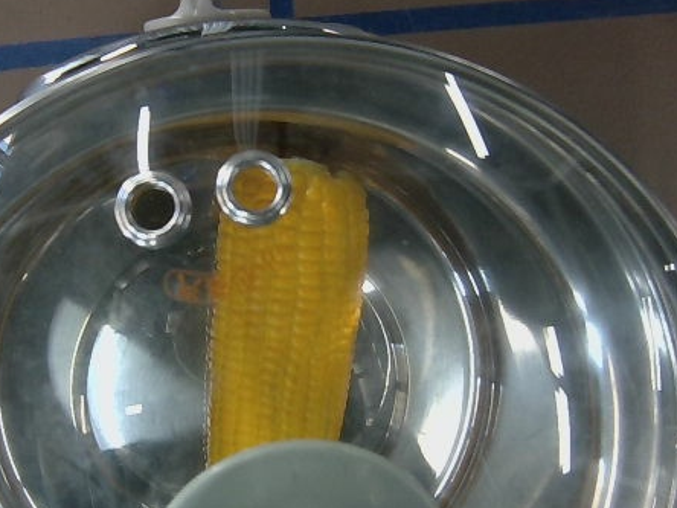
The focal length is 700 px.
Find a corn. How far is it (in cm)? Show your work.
Location: (288, 276)
Edge pixels: (213, 307), (357, 322)
Apparent size = √((357 − 213)² + (322 − 307)²) = 145 px
Actual size ≈ 4.7 cm
Depth = focal length × actual size ÷ apparent size = 700 × 4.7 ÷ 145 = 22.7 cm
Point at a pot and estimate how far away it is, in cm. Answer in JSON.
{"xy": [11, 411], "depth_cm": 22.9}
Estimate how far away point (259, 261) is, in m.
0.221
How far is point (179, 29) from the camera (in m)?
0.172
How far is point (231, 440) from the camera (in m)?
0.236
